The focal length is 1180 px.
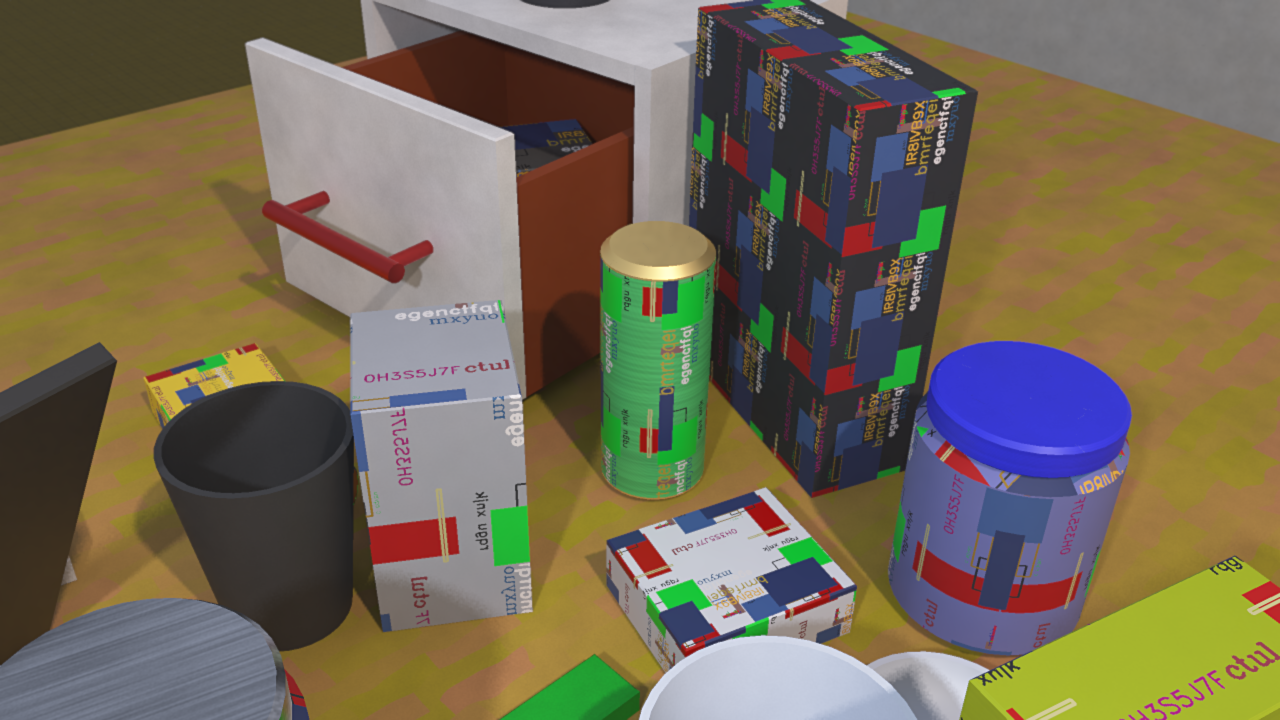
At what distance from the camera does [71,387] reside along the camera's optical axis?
340 millimetres

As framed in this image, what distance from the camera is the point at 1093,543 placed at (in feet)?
1.574

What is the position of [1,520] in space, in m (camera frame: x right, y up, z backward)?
(-0.203, -0.051, -0.374)

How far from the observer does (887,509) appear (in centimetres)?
58.9

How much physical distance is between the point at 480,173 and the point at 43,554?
25.6cm

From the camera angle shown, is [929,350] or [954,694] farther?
[929,350]

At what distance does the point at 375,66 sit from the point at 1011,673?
0.571 m

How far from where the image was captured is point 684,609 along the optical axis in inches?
19.26

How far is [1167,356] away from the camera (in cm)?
71.1

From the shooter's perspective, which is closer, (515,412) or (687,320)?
(515,412)

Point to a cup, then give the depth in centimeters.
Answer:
(276, 530), 45.9 centimeters

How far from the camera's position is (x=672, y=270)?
1.702 ft

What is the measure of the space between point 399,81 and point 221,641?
503mm

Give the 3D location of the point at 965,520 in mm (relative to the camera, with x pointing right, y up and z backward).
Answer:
(131, -65, -473)

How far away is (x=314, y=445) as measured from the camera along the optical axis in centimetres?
51.5

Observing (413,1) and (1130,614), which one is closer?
(1130,614)

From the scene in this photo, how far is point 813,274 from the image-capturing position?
544mm

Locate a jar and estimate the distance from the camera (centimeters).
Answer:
(1008, 495), 45.7 centimeters

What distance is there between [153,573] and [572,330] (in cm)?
24.7
